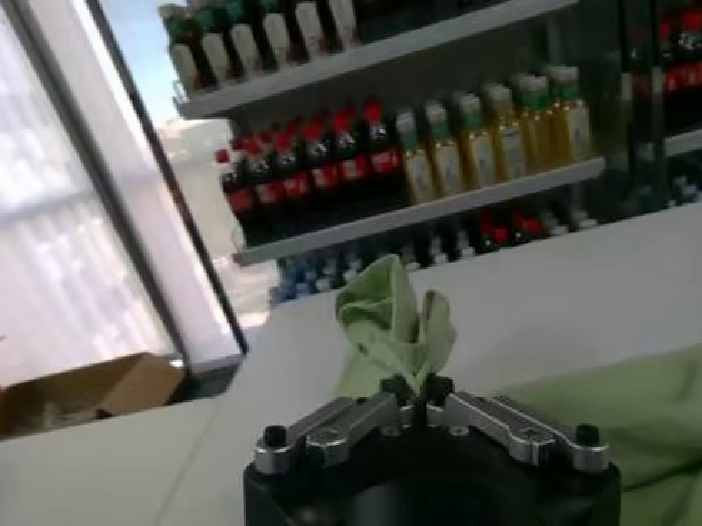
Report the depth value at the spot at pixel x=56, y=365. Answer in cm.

223.9 cm or so.

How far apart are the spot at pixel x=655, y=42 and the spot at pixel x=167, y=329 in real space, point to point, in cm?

Somewhere around 194.2 cm.

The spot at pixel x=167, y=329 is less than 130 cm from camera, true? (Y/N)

N

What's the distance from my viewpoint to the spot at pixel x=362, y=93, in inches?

Depth: 51.7 in.

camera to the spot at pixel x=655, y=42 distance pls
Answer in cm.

I'd say 81.8 cm.

